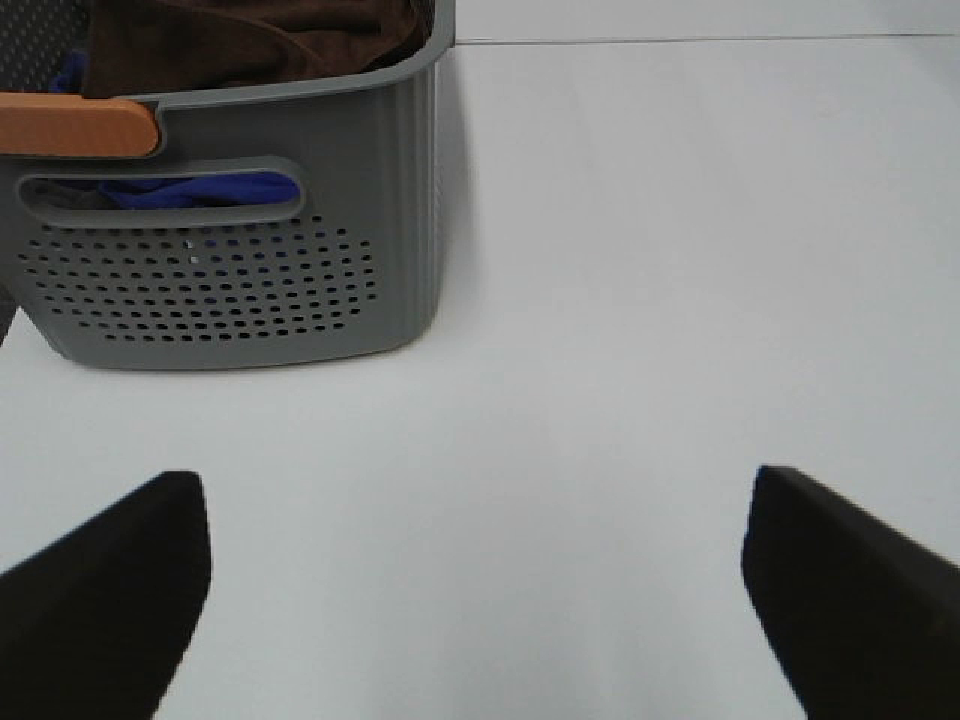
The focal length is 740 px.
Operator: Imagine arms parked at each side of the frame. Which arm, left or right, would need to stretch less to reach the blue cloth seen at <227, 191>?
Robot: left
Operator: Could the gripper sweep through the whole right half of the photo and hit the part of the dark reddish-brown towel seen at <248, 38>?
Robot: no
